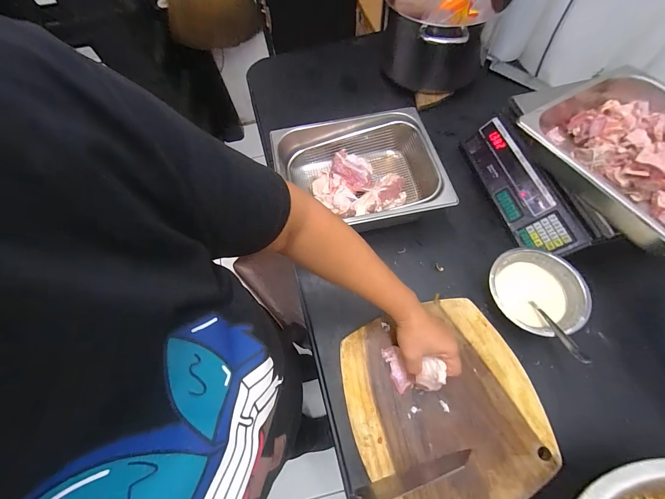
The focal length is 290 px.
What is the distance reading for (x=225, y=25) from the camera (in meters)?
1.192

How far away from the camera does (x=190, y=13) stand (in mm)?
1131

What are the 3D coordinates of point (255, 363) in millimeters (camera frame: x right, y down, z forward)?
(-55, 82, 212)

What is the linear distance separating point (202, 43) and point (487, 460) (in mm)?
1611

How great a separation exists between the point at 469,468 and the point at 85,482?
462 millimetres

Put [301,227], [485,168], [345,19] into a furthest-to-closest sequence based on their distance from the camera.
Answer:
1. [345,19]
2. [485,168]
3. [301,227]

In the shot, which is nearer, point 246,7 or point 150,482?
point 150,482

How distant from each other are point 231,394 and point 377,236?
0.467 m

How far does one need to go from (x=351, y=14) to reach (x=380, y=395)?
1.197 m

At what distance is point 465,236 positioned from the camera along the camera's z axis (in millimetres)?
604

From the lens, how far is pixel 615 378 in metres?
0.473

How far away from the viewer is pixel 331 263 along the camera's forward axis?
1.137ft

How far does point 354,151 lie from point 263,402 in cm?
58.6

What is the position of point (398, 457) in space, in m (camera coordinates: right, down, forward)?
(0.096, 0.305, 0.431)

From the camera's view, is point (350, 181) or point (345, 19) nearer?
point (350, 181)

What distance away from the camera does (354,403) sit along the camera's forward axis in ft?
1.529

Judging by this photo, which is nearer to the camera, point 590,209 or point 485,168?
point 590,209

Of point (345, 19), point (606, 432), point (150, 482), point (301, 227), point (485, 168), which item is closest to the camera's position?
point (150, 482)

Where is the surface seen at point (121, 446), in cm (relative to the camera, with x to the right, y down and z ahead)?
(-11.1, 10.4, 15.4)

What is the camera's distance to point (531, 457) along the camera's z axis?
42.4 centimetres

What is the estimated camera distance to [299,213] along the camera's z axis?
0.333 metres

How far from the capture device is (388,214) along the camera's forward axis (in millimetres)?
534

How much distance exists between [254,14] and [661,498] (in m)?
1.573
